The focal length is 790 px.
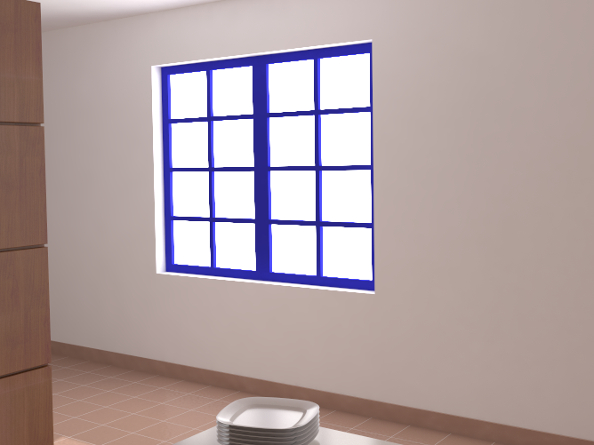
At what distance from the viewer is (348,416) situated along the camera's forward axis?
457 cm

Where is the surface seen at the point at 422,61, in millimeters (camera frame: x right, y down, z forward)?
(673, -862, 4220)

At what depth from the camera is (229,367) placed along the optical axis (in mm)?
5138

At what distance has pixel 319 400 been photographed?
15.6 ft

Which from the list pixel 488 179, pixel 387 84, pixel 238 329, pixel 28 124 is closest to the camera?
pixel 28 124

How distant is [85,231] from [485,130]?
10.4ft

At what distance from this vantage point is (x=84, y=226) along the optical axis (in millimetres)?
5844

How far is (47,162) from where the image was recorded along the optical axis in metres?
6.04

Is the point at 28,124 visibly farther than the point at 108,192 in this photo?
No

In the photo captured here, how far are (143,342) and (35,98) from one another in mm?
3293

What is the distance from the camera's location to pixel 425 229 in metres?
4.28

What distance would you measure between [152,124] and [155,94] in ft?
0.69

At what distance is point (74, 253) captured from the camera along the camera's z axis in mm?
5936

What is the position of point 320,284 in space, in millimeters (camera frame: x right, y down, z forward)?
(142, 377, 4807)

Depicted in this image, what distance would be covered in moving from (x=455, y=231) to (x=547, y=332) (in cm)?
68

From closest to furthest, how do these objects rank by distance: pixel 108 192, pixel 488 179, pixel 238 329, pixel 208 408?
1. pixel 488 179
2. pixel 208 408
3. pixel 238 329
4. pixel 108 192

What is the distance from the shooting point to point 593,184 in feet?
12.4

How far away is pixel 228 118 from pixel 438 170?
1.55 meters

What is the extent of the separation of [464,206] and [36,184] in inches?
92.5

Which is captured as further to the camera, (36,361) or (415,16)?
(415,16)

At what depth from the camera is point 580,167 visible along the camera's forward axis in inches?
150

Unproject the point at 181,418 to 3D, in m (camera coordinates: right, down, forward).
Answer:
(-0.66, 1.13, 4.55)
